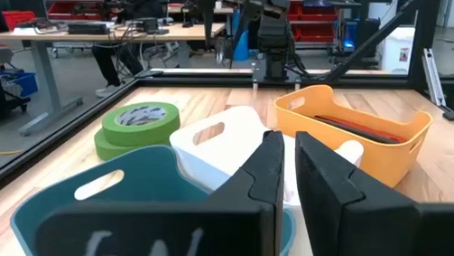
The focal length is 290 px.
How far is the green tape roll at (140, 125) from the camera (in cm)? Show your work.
Real size ≈ 11.0 cm
Edges: (103, 128), (178, 121)
Size in pixels = sqrt((178 - 103)^2 + (128 - 121)^2) = 75 px
Distance from the camera = focal length * real size / size in pixels = 290 * 11.0 / 75 = 42.5 cm
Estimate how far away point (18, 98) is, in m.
2.689
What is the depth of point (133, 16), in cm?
262.4
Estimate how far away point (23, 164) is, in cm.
42.4
